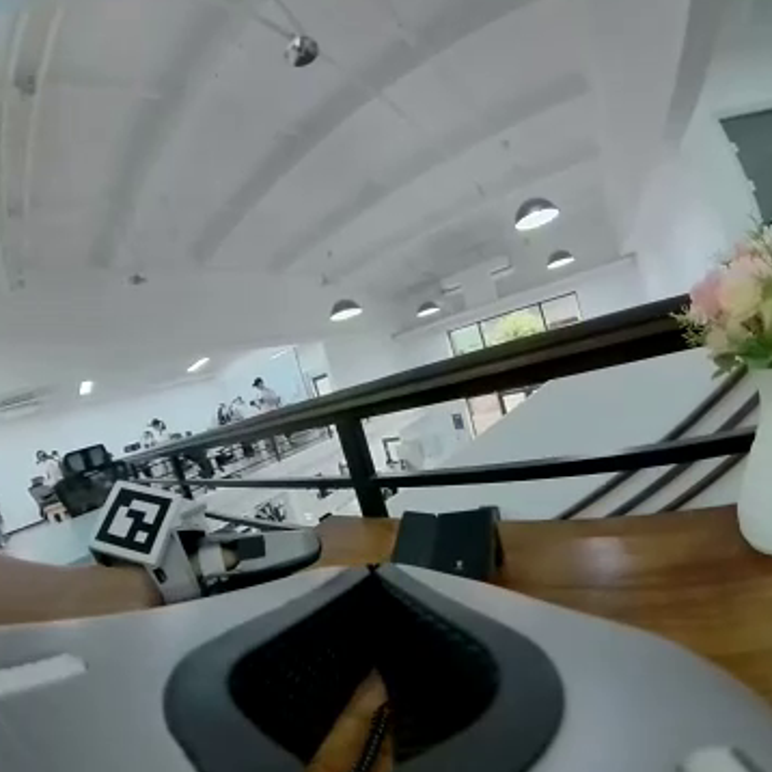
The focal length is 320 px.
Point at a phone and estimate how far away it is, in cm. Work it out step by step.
Pixel: (449, 542)
Edge pixels: (395, 544), (501, 544)
Size in the image = 501 − 395 = 106 px
True size ≈ 13.1 cm
Distance from the camera = focal length × true size ÷ size in the image = 320 × 13.1 ÷ 106 = 39.5 cm
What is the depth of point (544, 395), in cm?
190.9
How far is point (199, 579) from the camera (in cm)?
22.6
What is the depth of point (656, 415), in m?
1.45
